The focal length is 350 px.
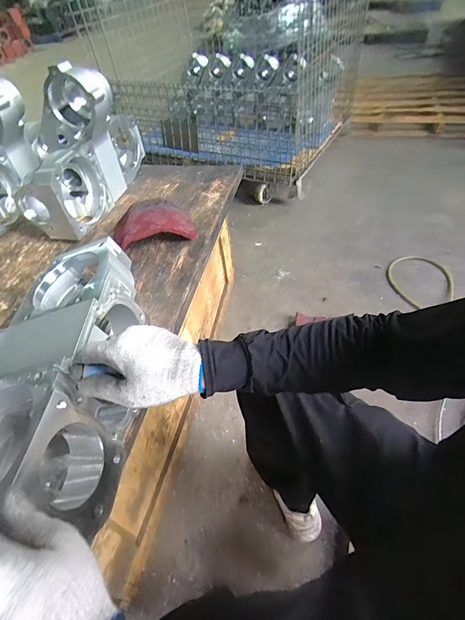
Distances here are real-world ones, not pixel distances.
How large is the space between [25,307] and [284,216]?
4.922ft

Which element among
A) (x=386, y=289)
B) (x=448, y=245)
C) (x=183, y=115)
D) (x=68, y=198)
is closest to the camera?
(x=68, y=198)

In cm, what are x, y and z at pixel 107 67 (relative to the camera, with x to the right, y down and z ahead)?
(-81.7, -157.7, 225.5)

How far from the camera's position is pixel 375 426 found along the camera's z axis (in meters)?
0.552

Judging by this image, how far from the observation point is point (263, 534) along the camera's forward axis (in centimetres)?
85.5

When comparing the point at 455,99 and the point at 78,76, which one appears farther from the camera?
the point at 455,99

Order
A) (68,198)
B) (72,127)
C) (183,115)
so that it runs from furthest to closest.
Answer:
(183,115) → (68,198) → (72,127)

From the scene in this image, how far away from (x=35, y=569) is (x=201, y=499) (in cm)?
75.4

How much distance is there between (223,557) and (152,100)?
84.66 inches

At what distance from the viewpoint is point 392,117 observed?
7.720 ft

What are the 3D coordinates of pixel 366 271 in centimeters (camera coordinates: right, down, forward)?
(56.0, -16.2, 144.2)

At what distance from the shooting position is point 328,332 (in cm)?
39.3

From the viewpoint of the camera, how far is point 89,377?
0.380 meters

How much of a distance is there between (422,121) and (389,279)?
1343mm

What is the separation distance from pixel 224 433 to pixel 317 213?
4.279 ft

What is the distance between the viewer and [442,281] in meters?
1.288

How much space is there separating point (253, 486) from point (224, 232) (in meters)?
0.839

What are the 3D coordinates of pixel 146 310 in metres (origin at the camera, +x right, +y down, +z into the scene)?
(-0.176, 0.000, 0.708)

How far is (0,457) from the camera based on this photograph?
17.36 inches

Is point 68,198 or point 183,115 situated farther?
point 183,115

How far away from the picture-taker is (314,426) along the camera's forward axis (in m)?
0.553

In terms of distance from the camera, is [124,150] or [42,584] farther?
[124,150]

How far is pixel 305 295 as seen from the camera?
136.3 cm
